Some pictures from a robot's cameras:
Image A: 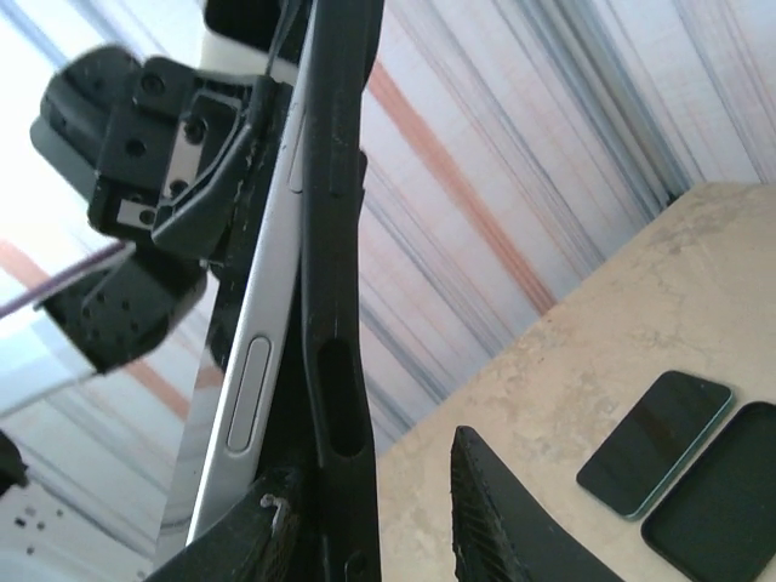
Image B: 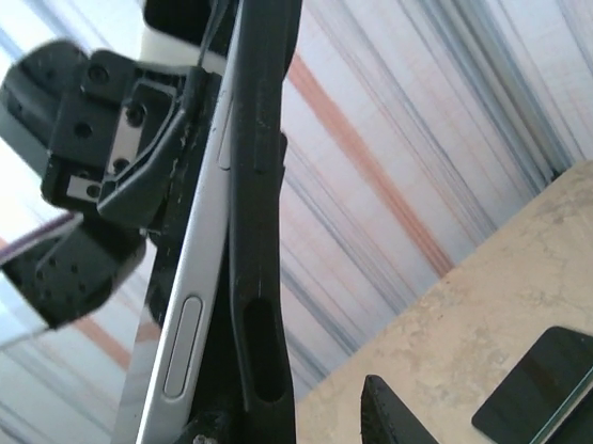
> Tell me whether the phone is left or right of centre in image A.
Right
